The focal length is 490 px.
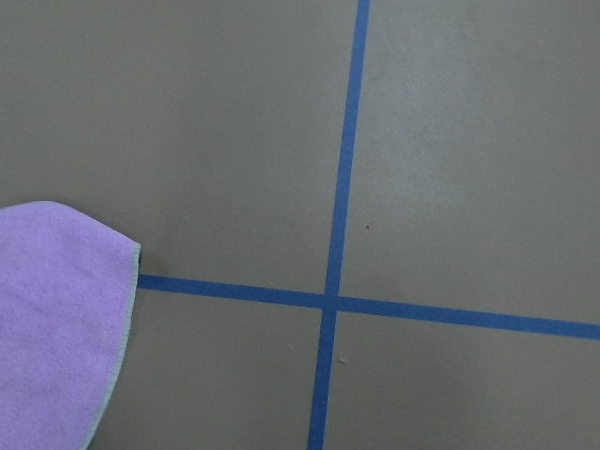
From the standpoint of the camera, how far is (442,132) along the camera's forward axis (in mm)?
371

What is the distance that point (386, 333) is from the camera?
1.075ft

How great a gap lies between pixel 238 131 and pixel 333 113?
74 millimetres

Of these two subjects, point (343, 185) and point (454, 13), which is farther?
point (454, 13)

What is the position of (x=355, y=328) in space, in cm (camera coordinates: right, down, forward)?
(3.8, 7.0, 33.0)

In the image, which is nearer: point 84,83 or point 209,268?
point 209,268

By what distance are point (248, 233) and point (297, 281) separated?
1.96 inches

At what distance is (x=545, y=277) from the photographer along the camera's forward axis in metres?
0.335

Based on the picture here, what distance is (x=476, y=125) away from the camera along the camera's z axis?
0.372 meters

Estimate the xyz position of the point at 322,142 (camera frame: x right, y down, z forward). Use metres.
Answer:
(0.017, -0.063, 0.373)

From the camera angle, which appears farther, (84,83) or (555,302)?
(84,83)

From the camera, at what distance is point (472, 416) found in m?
0.310

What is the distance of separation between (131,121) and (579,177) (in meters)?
0.338

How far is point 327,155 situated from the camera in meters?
0.369

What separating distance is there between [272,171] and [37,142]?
0.601 feet

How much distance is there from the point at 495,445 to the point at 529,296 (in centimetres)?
9.9

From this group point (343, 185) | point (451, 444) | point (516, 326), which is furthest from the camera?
point (343, 185)

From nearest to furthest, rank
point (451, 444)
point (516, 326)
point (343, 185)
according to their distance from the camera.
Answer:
1. point (451, 444)
2. point (516, 326)
3. point (343, 185)

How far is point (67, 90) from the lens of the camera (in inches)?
15.54

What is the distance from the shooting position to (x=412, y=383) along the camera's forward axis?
1.042 ft

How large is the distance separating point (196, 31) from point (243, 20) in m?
0.039

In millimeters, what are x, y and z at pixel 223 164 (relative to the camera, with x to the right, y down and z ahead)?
(-57, -45, 370)

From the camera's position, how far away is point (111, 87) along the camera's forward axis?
0.394 m
